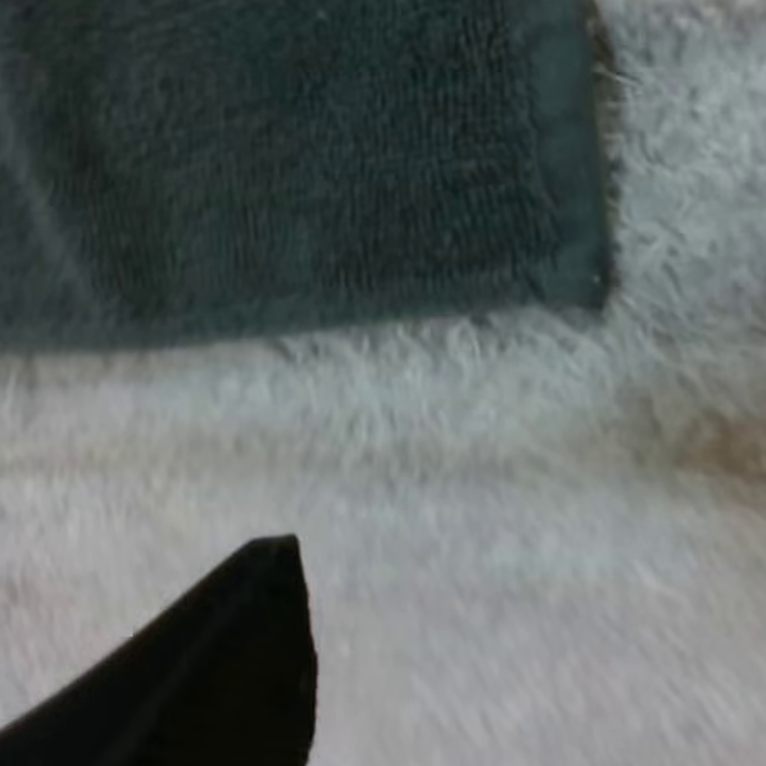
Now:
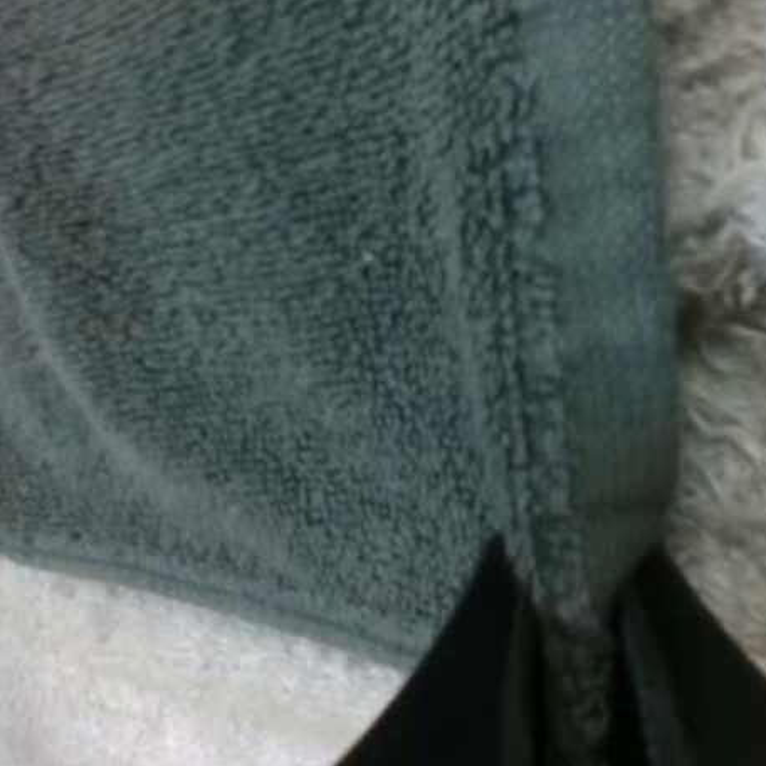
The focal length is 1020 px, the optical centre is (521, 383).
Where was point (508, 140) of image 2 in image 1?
out of view
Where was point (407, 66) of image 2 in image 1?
out of view
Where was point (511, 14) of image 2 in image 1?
out of view
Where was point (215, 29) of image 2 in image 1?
out of view
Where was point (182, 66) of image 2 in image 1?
out of view
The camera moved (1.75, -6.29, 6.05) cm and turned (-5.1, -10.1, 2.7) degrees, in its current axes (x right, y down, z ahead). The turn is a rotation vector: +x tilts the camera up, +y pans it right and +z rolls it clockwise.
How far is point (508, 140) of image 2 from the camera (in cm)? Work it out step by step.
Match in image 1: out of view, so can't triangulate
Depth by eye ≈ 10.0 cm
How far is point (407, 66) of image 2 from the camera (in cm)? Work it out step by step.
Match in image 1: out of view, so can't triangulate
Depth by eye ≈ 11.2 cm
